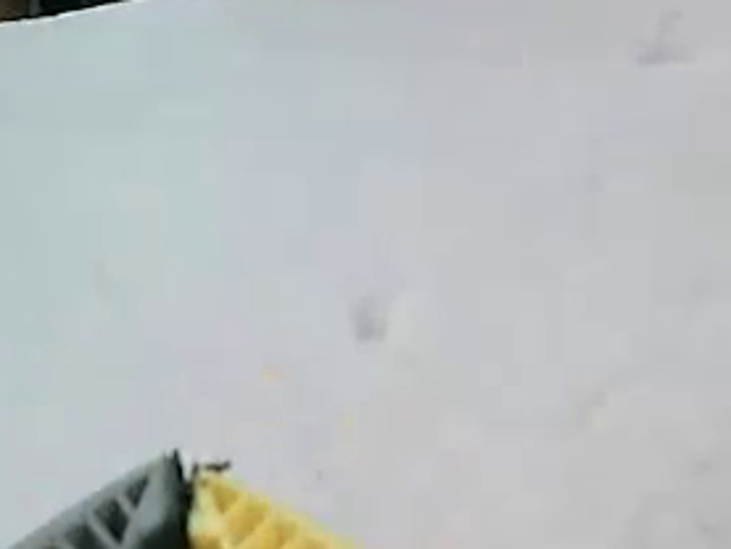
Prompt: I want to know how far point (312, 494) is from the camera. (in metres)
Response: 0.263

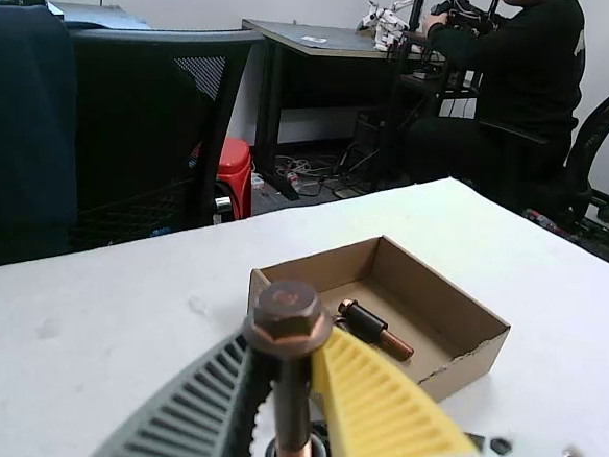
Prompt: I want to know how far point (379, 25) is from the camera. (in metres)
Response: 2.238

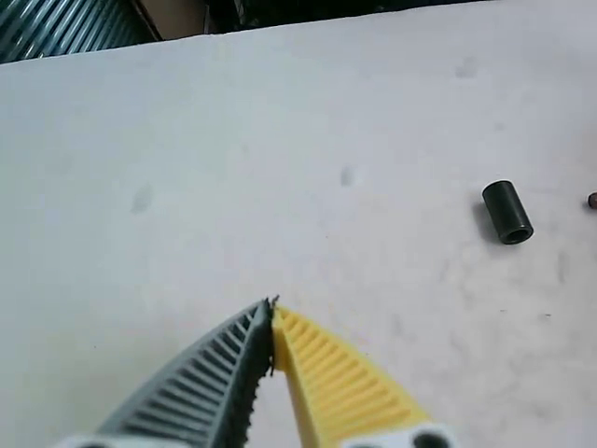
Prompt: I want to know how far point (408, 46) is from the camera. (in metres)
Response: 0.350

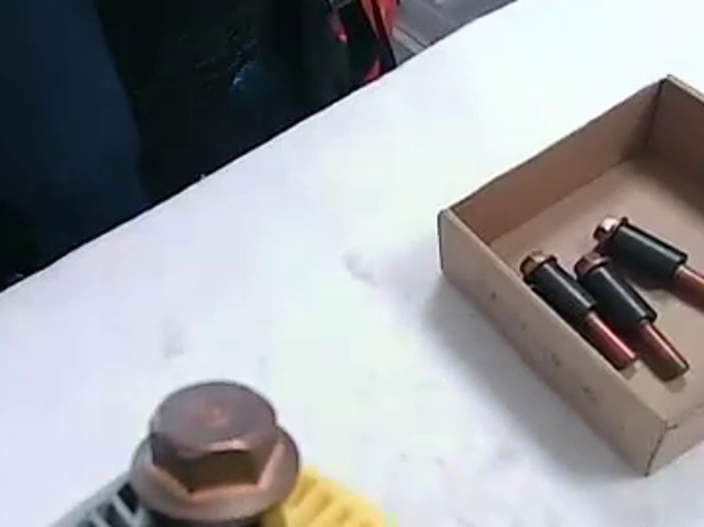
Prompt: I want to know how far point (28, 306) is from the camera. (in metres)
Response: 0.508

